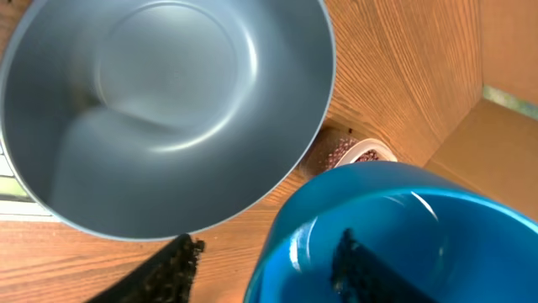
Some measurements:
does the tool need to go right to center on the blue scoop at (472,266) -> yes
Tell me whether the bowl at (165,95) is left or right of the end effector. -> left
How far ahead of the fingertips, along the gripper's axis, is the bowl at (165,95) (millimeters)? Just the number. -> 111
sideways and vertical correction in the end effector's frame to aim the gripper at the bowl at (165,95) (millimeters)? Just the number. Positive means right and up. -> -70, 25
